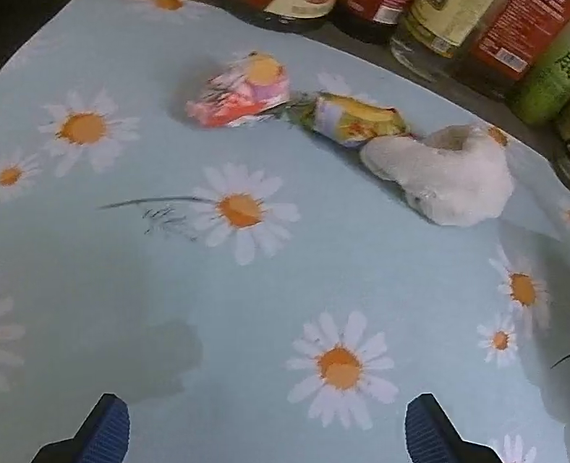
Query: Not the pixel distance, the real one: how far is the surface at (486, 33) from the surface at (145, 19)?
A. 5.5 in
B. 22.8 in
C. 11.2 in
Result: C
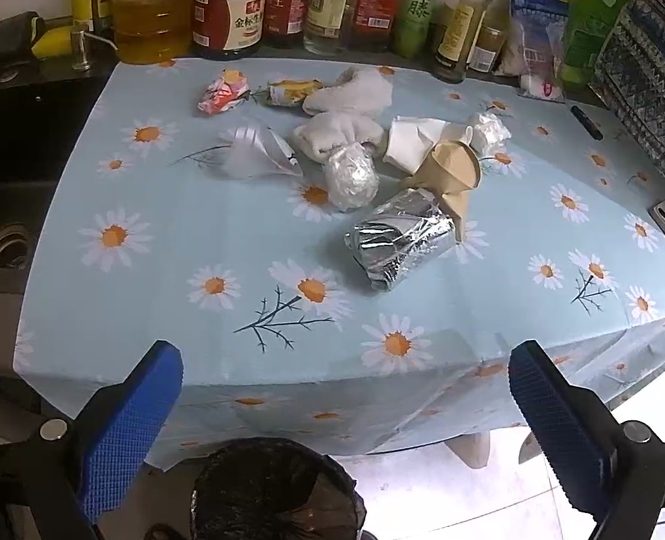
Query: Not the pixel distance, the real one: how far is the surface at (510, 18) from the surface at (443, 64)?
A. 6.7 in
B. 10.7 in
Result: A
